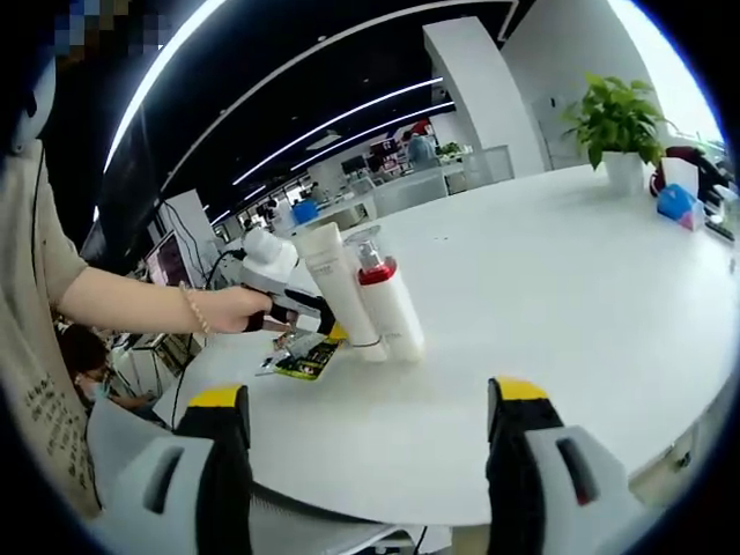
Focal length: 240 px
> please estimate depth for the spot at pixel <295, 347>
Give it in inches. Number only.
14.4
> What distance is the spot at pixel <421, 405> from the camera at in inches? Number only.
8.6
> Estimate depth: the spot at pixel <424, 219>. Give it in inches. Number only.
33.4
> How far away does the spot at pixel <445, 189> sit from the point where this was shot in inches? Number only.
44.0
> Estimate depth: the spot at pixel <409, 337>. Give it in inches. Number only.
10.3
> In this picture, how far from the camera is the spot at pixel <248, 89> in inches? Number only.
78.0
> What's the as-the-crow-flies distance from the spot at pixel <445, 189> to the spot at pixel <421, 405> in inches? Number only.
44.0
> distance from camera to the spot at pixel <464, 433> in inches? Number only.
6.7
